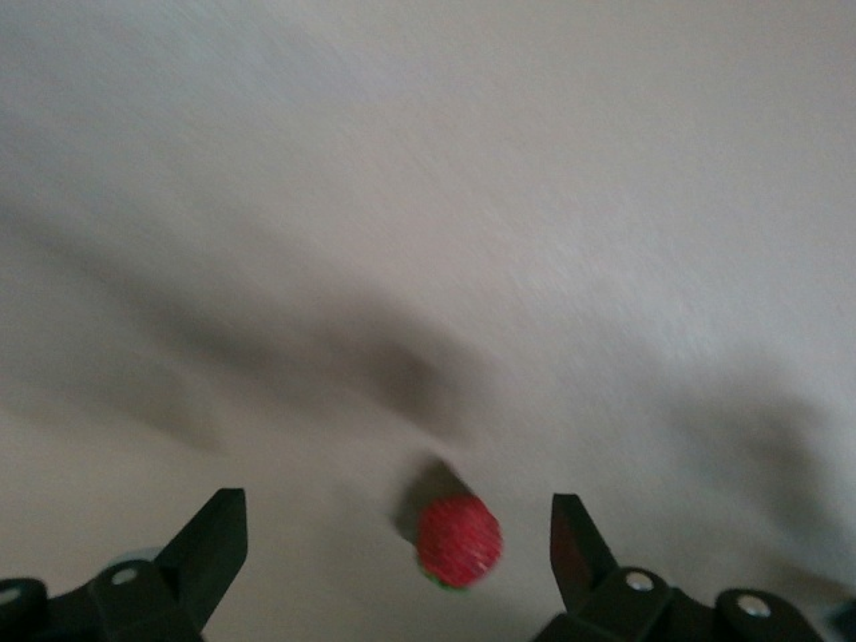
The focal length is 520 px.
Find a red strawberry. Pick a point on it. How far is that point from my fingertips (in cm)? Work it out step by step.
Where the fingertips would meet: pixel (399, 522), depth ~ 16.4 cm
Red strawberry: pixel (459, 542), depth ~ 18.3 cm
Forward = object depth - fingertip depth = 18.3 - 16.4 = 1.9 cm
Right of the fingertips ~ 2.0 cm
Down from the fingertips ~ 1.4 cm
Straight-line distance = sqrt(forward**2 + right**2 + down**2) = sqrt(1.9**2 + 2.0**2 + 1.4**2) = 3.1 cm
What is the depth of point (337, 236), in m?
0.167
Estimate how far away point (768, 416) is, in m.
0.197
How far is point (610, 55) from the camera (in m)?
0.160
